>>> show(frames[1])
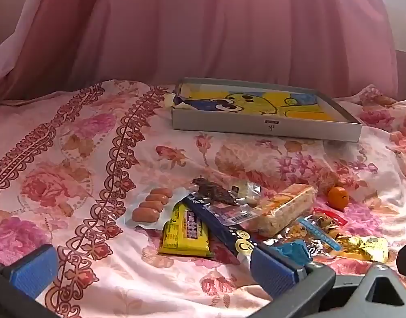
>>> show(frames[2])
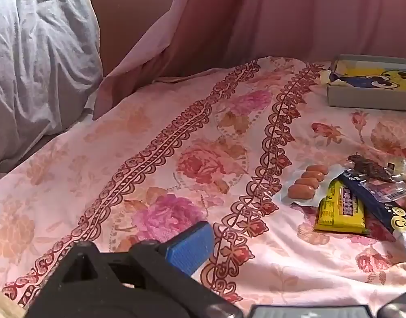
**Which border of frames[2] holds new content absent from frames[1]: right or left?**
left

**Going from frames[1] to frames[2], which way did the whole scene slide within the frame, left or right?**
right

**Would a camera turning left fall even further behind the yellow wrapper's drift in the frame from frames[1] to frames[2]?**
yes

